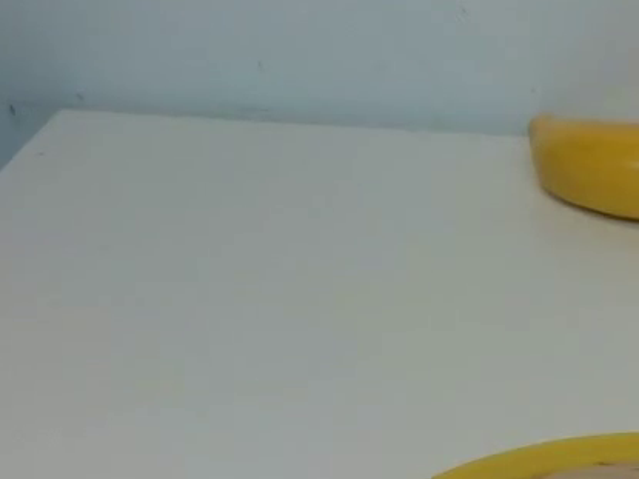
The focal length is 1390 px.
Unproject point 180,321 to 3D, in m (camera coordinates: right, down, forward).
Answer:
(-0.046, 0.027, 0.461)

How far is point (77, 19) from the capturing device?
613 millimetres

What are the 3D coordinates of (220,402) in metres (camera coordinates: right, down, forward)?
(-0.030, 0.050, 0.422)

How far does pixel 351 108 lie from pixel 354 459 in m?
0.23

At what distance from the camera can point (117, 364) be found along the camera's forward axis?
1.442ft

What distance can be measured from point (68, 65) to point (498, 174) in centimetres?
20.3

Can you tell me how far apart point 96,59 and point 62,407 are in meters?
0.24

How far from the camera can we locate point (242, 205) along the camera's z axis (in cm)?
53.2

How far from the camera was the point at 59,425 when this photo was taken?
41.2cm

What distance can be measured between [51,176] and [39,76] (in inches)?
3.83

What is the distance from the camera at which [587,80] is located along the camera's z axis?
1.857 ft

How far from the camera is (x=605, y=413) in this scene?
415 millimetres

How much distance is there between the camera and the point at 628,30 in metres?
0.55

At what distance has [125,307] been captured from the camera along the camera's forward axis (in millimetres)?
468

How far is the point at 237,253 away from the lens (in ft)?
1.64

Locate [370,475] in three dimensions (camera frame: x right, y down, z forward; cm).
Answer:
(1.4, 6.7, 39.1)
